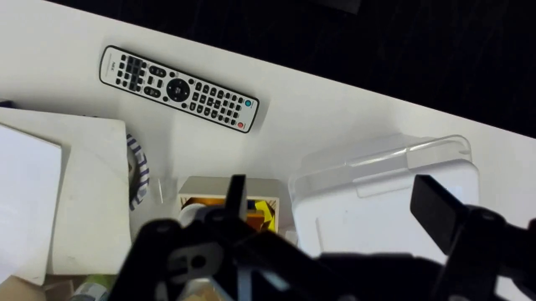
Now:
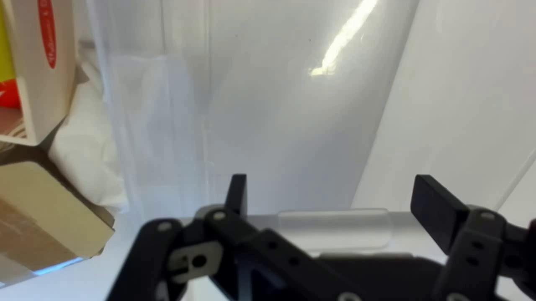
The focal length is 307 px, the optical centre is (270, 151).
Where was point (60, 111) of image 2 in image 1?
hidden
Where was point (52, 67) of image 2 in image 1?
hidden
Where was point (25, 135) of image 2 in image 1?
hidden
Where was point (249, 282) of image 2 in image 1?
on the gripper
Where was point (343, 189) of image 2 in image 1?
hidden
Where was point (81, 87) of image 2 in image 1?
hidden
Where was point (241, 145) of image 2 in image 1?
hidden
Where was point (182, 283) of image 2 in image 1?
on the gripper
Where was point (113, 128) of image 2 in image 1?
hidden
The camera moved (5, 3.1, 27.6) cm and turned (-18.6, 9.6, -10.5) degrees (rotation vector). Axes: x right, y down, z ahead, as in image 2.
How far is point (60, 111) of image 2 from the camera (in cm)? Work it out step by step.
In image 1: hidden, so can't triangulate
Depth ≈ 20.4 cm
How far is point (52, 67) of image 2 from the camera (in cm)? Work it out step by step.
In image 1: hidden, so can't triangulate
Depth ≈ 18.3 cm
